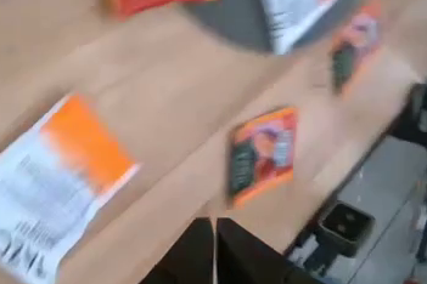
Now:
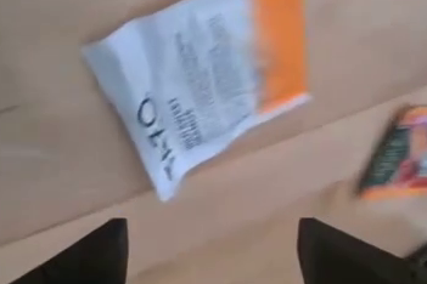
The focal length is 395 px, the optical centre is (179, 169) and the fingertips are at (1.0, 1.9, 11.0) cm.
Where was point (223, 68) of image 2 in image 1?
[50, 185]
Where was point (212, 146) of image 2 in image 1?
[70, 237]
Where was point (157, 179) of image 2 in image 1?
[31, 282]
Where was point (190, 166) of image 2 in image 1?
[61, 257]
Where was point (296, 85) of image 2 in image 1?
[122, 165]
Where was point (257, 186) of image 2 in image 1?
[131, 239]
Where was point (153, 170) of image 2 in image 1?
[24, 278]
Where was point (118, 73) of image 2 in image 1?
out of view
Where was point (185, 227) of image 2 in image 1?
out of view
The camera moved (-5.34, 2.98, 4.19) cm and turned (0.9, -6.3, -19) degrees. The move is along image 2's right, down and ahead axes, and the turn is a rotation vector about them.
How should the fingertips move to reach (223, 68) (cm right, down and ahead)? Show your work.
Same point in image 1: (50, 185)
Lens distortion: small
Corrected for the turn = (50, 185) rotated by (-0.9, 6.3, 19) degrees = (97, 156)
Disparity in x = 97 - 223 = -126 px
Pixels from centre = 97 - 179 = -82 px
Depth = (focal length * move right - pixels from centre * move ahead) / disparity = (395 * (-5.34) - (-82) * 4.19) / (-126) = (-2109.3 - (-343.58)) / (-126) = -1765.72 / (-126) = 14.0 cm
Right of the camera = (x - centre x) * depth / focal length = (223 - 179) * 14.0 / 395 = 1.6 cm
Down from the camera = (y - centre y) * depth / focal length = (68 - 169) * 14.0 / 395 = -3.6 cm
From the fingertips = (right, down, depth) - fingertips = (1.6, -3.6, 14.0) - (1.0, 1.9, 11.0) = (0.6, -5.5, 3.0) cm
Between the fingers? no
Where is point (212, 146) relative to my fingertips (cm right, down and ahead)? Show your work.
Same point in image 1: (70, 237)
Lens distortion: small
Corrected for the turn = (70, 237) rotated by (-0.9, 6.3, 19) degrees = (98, 210)
Disparity in x = 98 - 212 = -114 px
Pixels from centre = 98 - 179 = -81 px
Depth = (focal length * move right - pixels from centre * move ahead) / disparity = (395 * (-5.34) - (-81) * 4.19) / (-114) = (-2109.3 - (-339.39)) / (-114) = -1769.91 / (-114) = 15.5 cm
Right of the camera = (x - centre x) * depth / focal length = (212 - 179) * 15.5 / 395 = 1.3 cm
Down from the camera = (y - centre y) * depth / focal length = (146 - 169) * 15.5 / 395 = -0.9 cm
From the fingertips = (right, down, depth) - fingertips = (1.3, -0.9, 15.5) - (1.0, 1.9, 11.0) = (0.3, -2.8, 4.5) cm
Between the fingers? no
